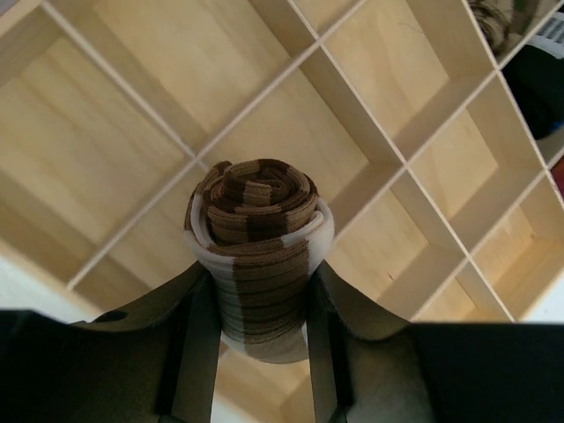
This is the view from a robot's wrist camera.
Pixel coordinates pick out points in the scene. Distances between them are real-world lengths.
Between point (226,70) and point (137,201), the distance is 11.3 centimeters.
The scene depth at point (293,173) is 12.2 centimeters.
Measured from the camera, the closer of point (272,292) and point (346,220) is point (272,292).
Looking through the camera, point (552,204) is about 33.6 centimeters away.
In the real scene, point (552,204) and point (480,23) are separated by 19.3 centimeters, point to point.
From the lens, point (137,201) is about 24.5 centimeters away.
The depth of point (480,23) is 26.1 centimeters.
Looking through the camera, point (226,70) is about 24.7 centimeters away.
